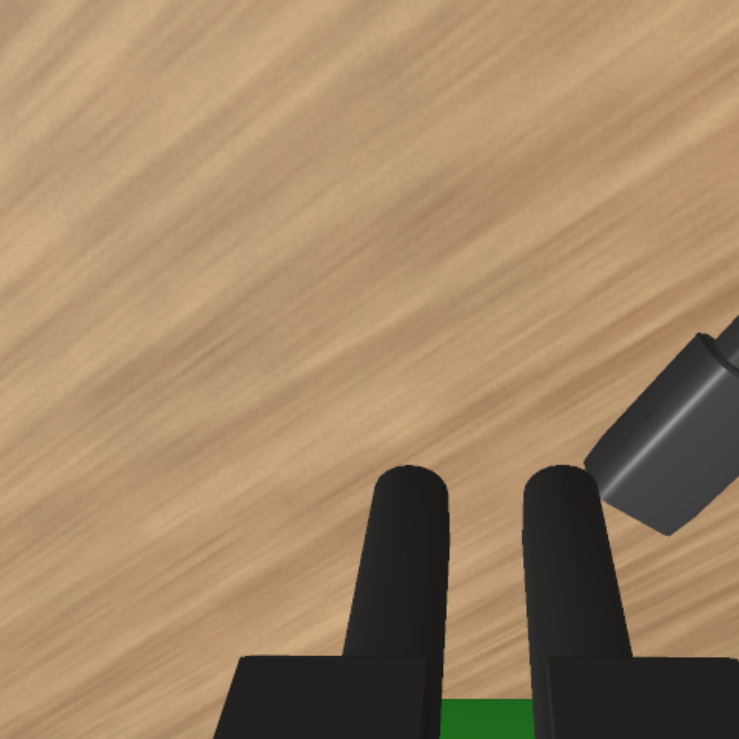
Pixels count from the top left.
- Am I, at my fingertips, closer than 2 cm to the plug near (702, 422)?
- No
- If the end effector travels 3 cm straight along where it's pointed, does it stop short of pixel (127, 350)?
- No
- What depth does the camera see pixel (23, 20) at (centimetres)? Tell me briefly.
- Depth: 10 cm.
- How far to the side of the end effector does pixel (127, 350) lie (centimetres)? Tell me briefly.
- Maybe 6 cm left.
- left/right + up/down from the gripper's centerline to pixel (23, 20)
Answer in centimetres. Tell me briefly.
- Translate 7 cm left and 8 cm up.
